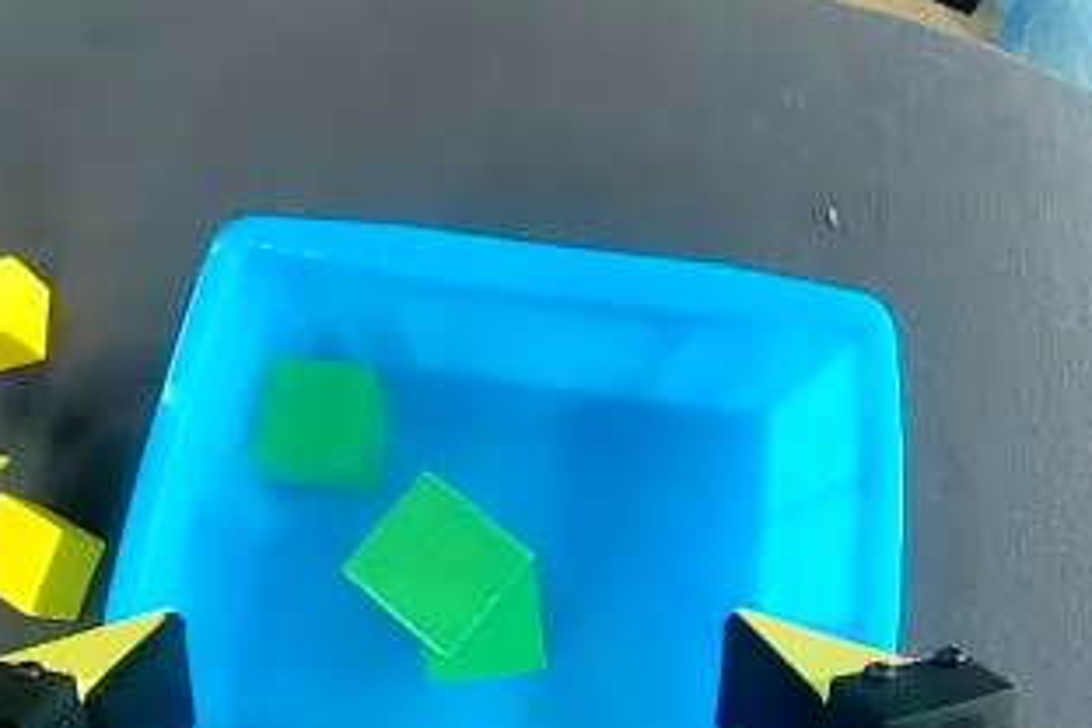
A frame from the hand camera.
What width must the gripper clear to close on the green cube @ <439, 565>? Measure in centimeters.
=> 2.8
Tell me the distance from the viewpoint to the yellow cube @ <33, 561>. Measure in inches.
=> 7.4
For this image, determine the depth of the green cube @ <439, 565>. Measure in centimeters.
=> 14.9
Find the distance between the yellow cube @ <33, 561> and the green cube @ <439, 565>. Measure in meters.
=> 0.134
